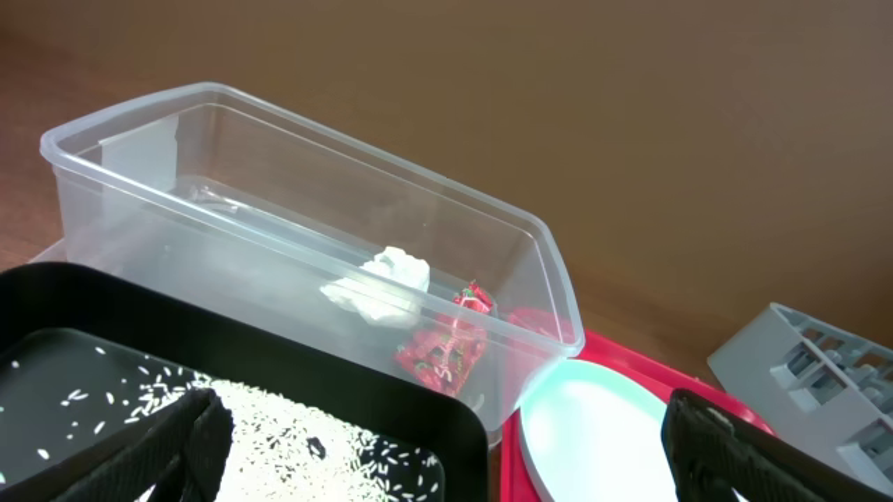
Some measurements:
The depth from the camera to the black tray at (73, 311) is 254 millimetres.
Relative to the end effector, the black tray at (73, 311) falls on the left.
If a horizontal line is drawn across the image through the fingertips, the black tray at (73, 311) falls above it.
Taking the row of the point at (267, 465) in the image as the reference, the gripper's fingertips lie above it.
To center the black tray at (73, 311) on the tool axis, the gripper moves 212 millimetres to the left and 70 millimetres down.
